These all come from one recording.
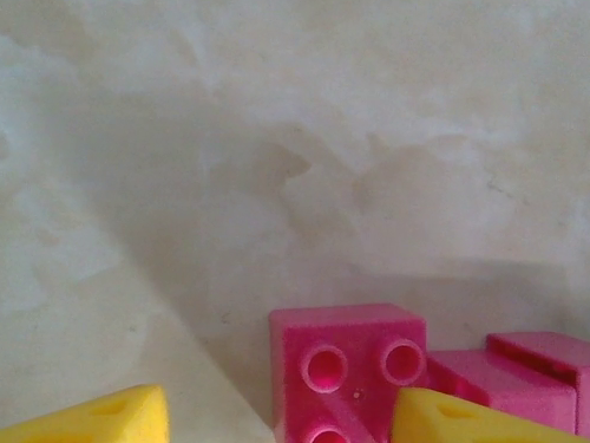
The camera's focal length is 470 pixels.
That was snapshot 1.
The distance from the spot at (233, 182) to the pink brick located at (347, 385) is 5.3 cm.
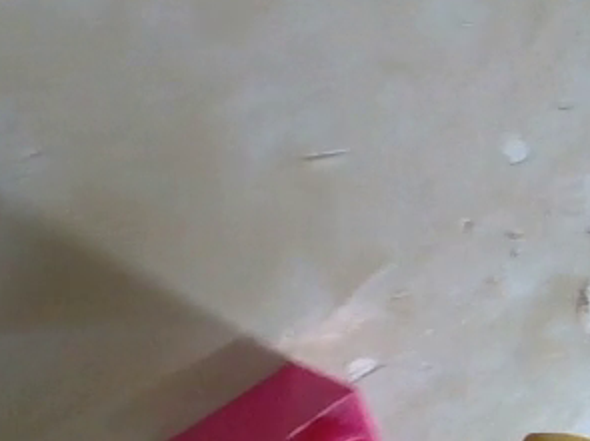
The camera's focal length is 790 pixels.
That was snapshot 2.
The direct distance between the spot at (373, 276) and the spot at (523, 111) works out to 4.9 cm.
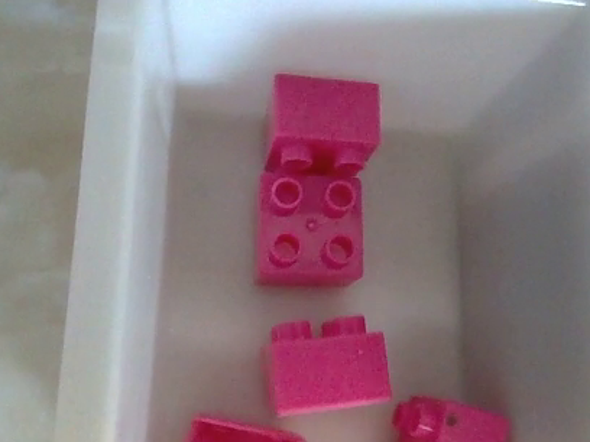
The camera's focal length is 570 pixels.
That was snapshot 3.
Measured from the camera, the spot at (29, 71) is 19.5 cm away.
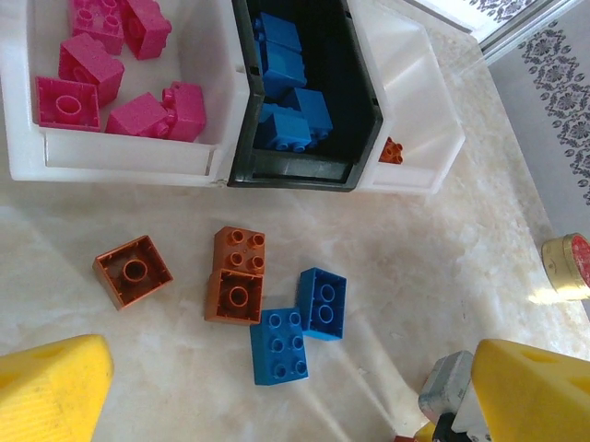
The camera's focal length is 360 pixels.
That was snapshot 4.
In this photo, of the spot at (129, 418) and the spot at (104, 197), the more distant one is the spot at (104, 197).
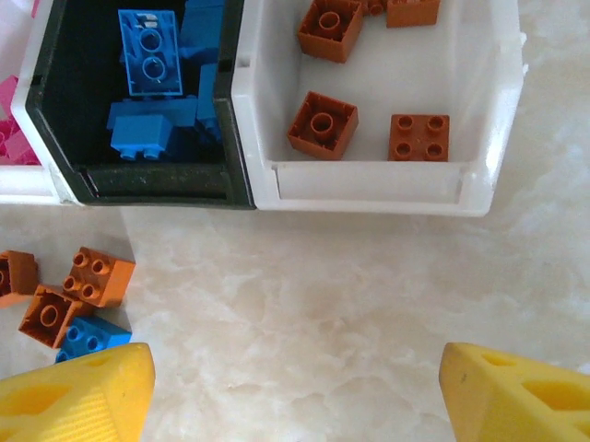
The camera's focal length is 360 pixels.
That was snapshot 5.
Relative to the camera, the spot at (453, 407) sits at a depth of 8.8 cm.
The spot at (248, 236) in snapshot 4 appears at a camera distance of 25.7 cm.
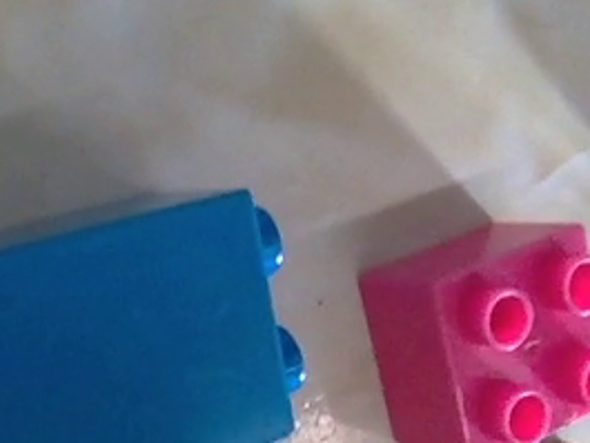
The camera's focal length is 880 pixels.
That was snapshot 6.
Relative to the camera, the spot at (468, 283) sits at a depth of 14.0 cm.
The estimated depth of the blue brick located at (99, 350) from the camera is 9.5 cm.
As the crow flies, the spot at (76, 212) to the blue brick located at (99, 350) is 3.3 cm.
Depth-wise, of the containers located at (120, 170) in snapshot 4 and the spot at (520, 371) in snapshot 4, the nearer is the spot at (520, 371) in snapshot 4.
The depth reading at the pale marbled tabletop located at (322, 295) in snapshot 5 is 21.5 cm.
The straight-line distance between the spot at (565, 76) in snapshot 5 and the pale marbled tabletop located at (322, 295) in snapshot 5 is 19.3 cm.
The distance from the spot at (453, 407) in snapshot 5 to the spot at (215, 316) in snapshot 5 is 16.4 cm.
